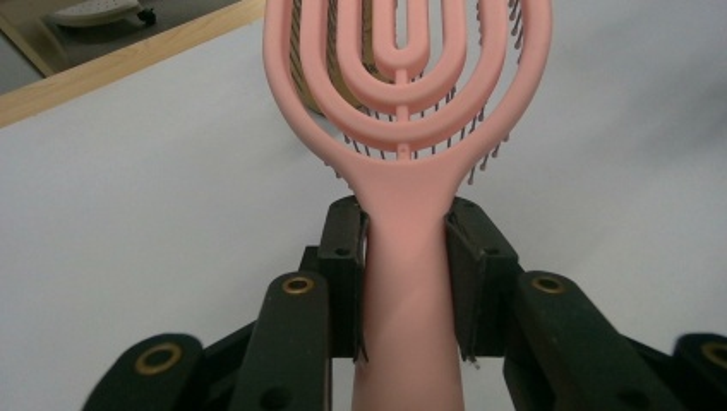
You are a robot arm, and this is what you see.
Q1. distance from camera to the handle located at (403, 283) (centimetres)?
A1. 7.8 centimetres

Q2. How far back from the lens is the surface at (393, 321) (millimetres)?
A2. 77 millimetres

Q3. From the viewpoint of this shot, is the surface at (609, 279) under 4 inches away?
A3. no

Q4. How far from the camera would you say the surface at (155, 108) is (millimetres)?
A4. 302 millimetres

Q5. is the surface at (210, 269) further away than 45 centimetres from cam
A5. no

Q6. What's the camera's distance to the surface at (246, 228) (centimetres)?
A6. 22.8 centimetres

